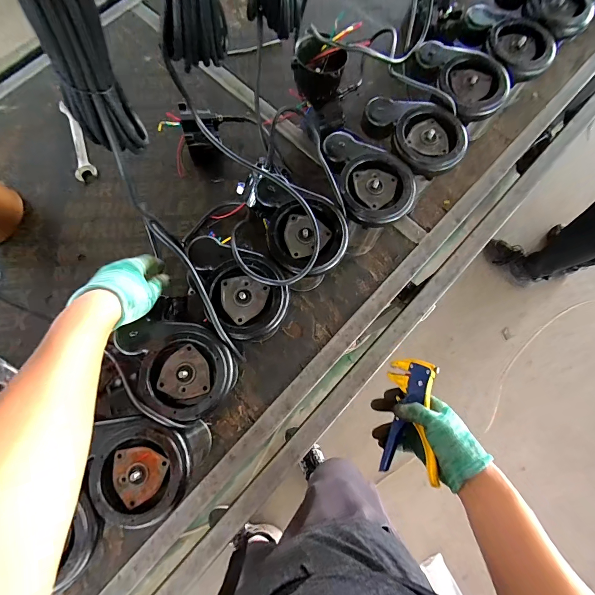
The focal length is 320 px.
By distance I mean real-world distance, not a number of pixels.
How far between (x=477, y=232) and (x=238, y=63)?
626 mm

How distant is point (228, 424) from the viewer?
0.57m

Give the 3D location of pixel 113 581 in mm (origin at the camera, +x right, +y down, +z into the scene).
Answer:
(-295, 455, 516)

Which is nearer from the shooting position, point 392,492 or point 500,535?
point 500,535

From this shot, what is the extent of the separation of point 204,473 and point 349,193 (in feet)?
1.70

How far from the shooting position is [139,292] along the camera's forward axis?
398 millimetres

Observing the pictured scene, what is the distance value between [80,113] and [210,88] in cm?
53.9

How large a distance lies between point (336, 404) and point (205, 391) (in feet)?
0.84

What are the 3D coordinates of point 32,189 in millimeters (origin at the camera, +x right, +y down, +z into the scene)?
(-549, -225, 668)

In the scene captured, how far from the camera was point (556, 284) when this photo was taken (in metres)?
1.33

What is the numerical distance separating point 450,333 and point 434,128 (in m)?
1.08

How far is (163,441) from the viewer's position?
1.302 ft

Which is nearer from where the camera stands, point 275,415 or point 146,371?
point 146,371

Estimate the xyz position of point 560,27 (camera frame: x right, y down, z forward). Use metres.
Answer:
(0.457, -0.469, 0.560)

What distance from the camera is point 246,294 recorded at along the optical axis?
44.7cm

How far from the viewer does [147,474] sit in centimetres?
39.5

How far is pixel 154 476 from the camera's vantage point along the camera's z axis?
15.58 inches

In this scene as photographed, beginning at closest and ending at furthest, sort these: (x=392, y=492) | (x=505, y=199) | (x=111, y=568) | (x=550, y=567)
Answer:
(x=550, y=567)
(x=111, y=568)
(x=505, y=199)
(x=392, y=492)

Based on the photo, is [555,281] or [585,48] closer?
[585,48]

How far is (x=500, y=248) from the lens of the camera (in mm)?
1349

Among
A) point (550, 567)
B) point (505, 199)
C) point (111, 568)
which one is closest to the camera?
point (550, 567)

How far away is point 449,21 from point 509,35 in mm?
189

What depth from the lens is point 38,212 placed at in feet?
2.16
